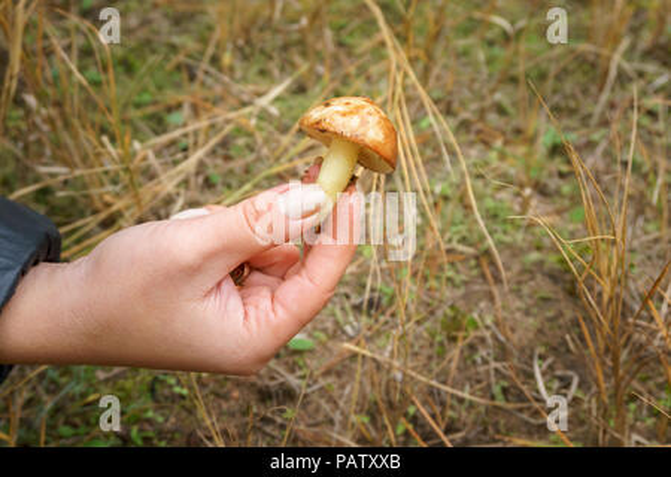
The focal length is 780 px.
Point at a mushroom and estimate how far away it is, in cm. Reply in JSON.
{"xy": [351, 140], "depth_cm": 31.5}
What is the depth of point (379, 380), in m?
0.42
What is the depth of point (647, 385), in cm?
40.9
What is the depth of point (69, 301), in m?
0.33
